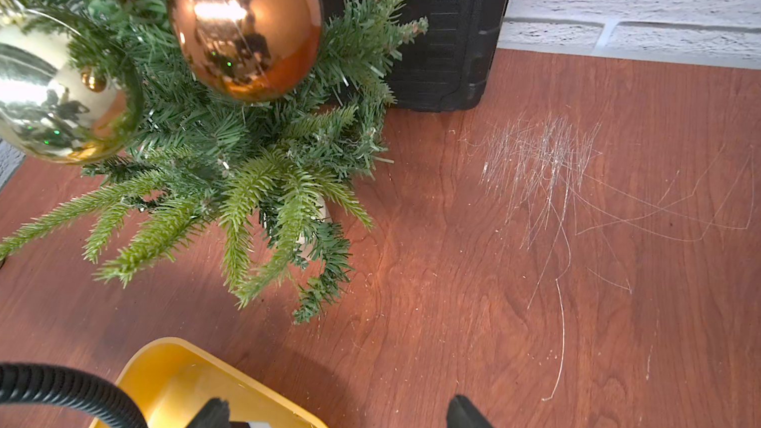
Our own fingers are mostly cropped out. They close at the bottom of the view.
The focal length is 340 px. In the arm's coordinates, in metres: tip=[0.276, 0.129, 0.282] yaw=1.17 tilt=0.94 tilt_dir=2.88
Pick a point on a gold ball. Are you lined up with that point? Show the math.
Gold ball: at (62, 112)
Going straight down, the gripper lands at: (390, 408)
Error right in the image ≈ -0.103 m
Error up in the image ≈ 0.095 m
Image right, in the arm's axes = (cos(yaw), sin(yaw)) = (cos(1.17), sin(1.17)) = (0.390, 0.921)
Image up, in the arm's axes = (-sin(yaw), cos(yaw)) = (-0.921, 0.390)
Move = error right × image right + error up × image up = -0.103 × (0.390, 0.921) + 0.095 × (-0.921, 0.390) = (-0.128, -0.058) m
Target = tip + move = (0.276, 0.129) + (-0.128, -0.058) = (0.148, 0.071) m
Length of the move = √((-0.128)² + (-0.058)²) = 0.141 m
Lined up (within 0.02 m)? 0.141 ≥ 0.02, so no
